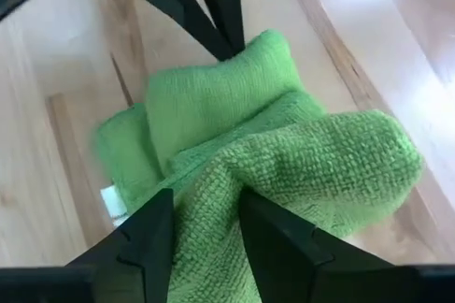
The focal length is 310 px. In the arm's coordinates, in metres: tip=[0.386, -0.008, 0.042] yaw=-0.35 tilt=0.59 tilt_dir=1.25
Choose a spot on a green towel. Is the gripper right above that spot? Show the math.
Green towel: pixel (217, 137)
Where the gripper would land: (214, 203)
Error right in the picture ~ 0.005 m
Error up in the picture ~ 0.034 m
Picture right, in the arm's axes = (cos(yaw), sin(yaw)) = (cos(-0.35), sin(-0.35)) = (0.939, -0.343)
Picture up, in the arm's axes = (-sin(yaw), cos(yaw)) = (0.343, 0.939)
Move = error right * picture right + error up * picture up = 0.005 * (0.939, -0.343) + 0.034 * (0.343, 0.939) = (0.016, 0.030) m
New position = tip + move = (0.386, -0.008) + (0.016, 0.030) = (0.402, 0.022) m
Length of the move = sqrt(0.016**2 + 0.030**2) = 0.034 m
Lined up (within 0.02 m)? 0.034 >= 0.02, so no
